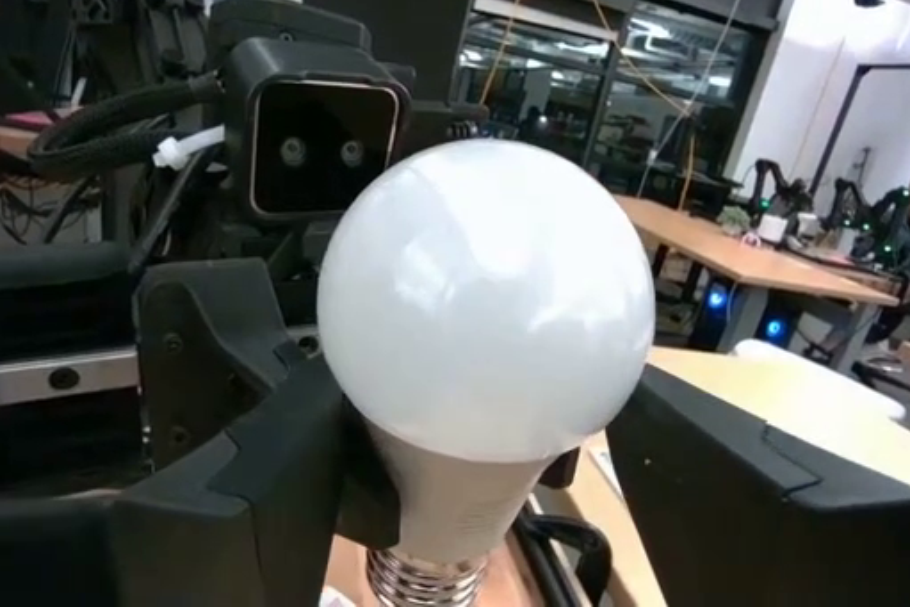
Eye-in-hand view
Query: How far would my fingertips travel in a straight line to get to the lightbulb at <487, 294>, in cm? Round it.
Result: about 4 centimeters
